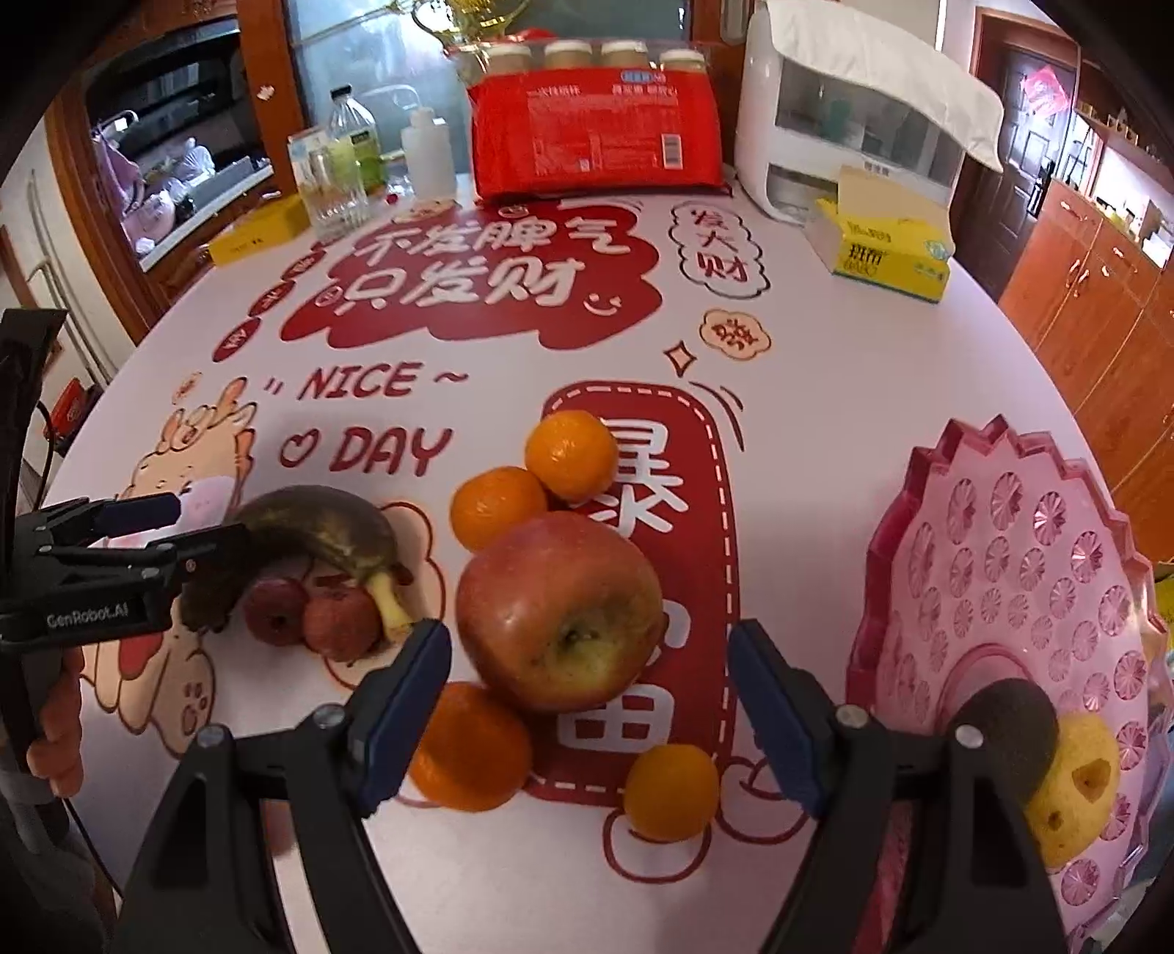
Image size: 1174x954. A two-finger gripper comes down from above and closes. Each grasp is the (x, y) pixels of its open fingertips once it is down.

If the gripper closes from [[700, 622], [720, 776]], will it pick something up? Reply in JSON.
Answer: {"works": false, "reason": "finger_hits_object"}

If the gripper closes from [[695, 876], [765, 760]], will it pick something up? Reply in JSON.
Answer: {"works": false, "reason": "slips"}

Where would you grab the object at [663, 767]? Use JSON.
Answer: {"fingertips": [[625, 856], [706, 722]]}

